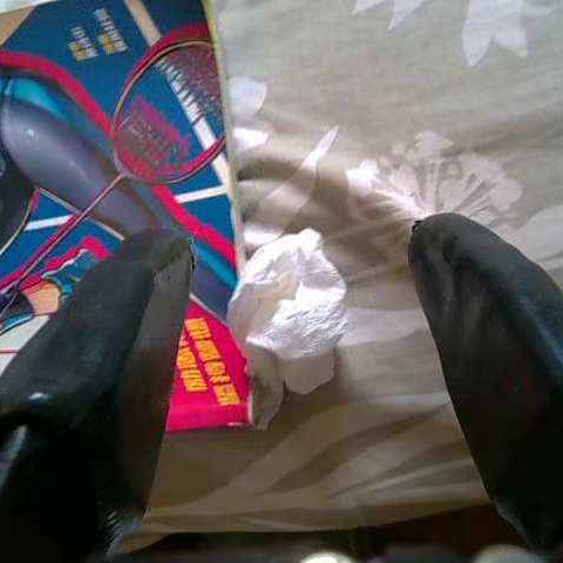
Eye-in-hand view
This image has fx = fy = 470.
**Question:** Let me know the depth of the tissue at <286, 307>.
**Answer:** That's 5.0 inches.

**Question:** Let's figure out how wide the tissue at <286, 307> is.
**Answer:** I'd estimate 1.2 inches.

**Question:** What's the span of the tissue at <286, 307> along its longest direction?
**Answer:** close to 1.8 inches

